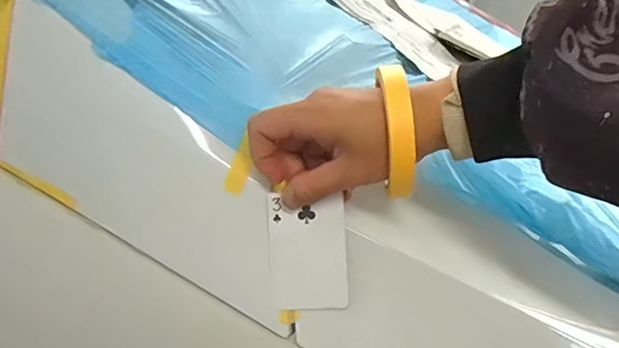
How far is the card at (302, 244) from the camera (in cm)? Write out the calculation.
Opposite edges: (277, 194), (282, 309)
True size ~ 8.7 cm
Size in pixels = sqrt((282 - 277)**2 + (309 - 194)**2) = 115 px
Focal length ~ 490 px
Distance = focal length * true size / size in pixels = 490 * 8.7 / 115 = 37.1 cm
